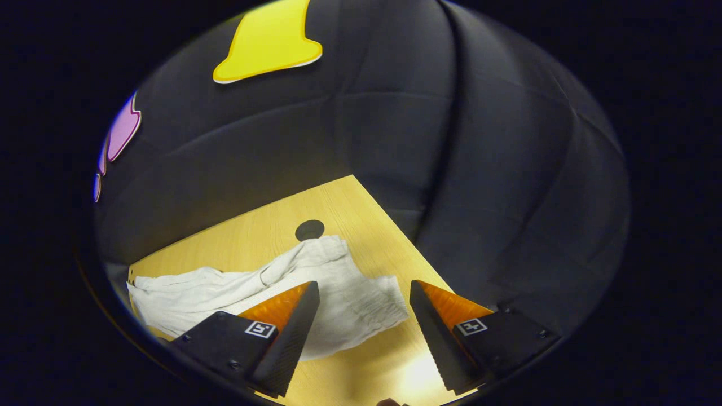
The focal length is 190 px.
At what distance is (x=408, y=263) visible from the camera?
7.65 inches

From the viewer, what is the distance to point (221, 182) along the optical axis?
10.02 inches

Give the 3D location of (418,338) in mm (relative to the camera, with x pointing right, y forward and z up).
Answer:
(55, 123, -143)

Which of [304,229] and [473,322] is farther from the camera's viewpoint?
[304,229]

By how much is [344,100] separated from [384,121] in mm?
100

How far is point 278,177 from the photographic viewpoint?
0.307 meters

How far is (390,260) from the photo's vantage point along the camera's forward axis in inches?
7.90

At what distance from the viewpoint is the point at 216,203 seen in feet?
0.879

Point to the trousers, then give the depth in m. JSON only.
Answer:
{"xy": [225, 293], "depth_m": 0.153}

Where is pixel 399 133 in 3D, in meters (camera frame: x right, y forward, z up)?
(0.082, 0.355, 0.183)

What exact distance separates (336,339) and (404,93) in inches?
18.32

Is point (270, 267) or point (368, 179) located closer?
point (270, 267)

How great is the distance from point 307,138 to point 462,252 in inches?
19.29

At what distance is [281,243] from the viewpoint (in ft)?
0.781

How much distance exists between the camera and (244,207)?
0.302m

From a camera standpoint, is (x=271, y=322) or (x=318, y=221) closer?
(x=271, y=322)

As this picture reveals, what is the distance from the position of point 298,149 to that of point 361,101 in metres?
0.160

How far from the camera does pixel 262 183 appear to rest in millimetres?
296
